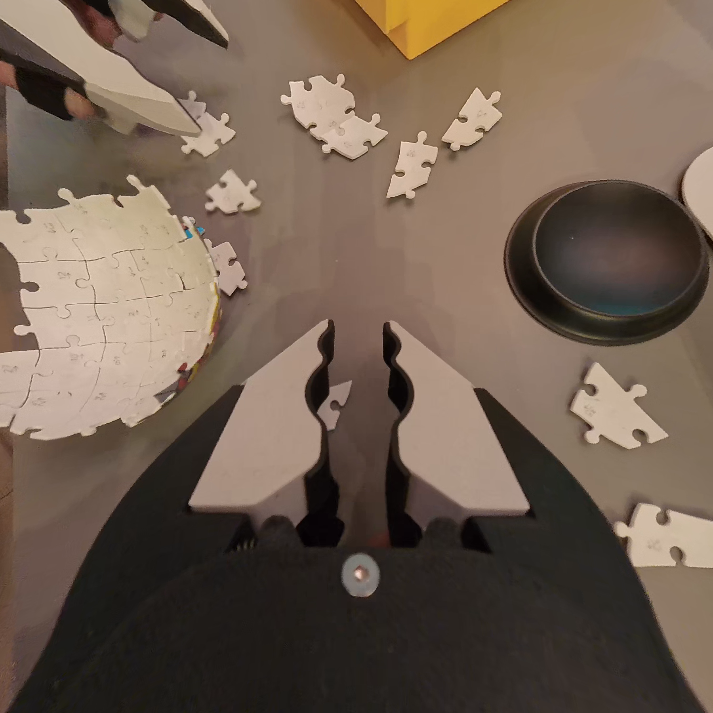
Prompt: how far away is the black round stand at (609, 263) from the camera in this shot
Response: The depth of the black round stand at (609, 263) is 15.1 cm.

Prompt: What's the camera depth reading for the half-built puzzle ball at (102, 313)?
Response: The half-built puzzle ball at (102, 313) is at a depth of 17.6 cm.

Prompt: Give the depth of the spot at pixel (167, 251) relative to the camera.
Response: Looking through the camera, the spot at pixel (167, 251) is about 17.0 cm away.

